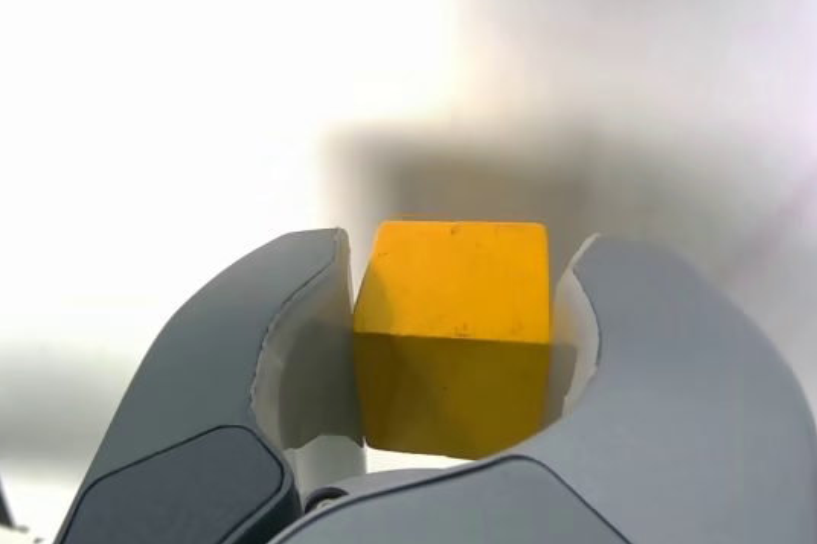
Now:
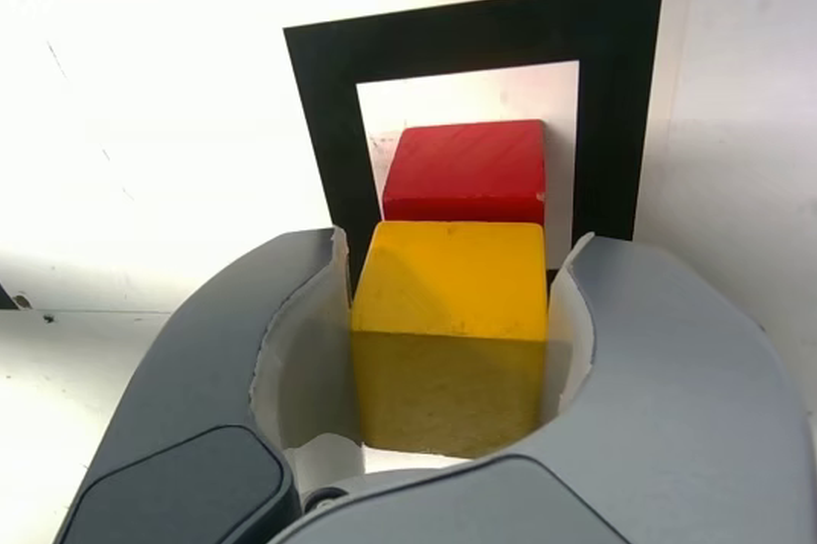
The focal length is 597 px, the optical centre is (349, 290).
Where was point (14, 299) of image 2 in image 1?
[17, 526]
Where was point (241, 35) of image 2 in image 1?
hidden
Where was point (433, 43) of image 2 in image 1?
out of view
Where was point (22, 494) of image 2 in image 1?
out of view
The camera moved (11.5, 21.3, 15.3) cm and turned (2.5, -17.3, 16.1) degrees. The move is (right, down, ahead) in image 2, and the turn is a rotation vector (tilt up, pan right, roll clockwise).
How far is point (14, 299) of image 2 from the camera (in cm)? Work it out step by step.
Same point in image 1: (17, 526)
Lens distortion: small
Corrected for the turn = (17, 526) rotated by (-2.5, 17.3, -16.1) degrees = (291, 586)
Parallax in y = 586 - 299 = 287 px
Pixels from centre = 586 - 290 = 296 px
Depth = (focal length * move down - pixels from centre * move ahead) / parallax = (597 * 21.3 - 296 * 15.3) / 287 = (12716.1 - 4528.8) / 287 = 8187.3 / 287 = 28.5 cm
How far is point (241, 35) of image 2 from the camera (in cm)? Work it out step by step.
Same point in image 1: hidden, so can't triangulate
Depth ~ 17.2 cm
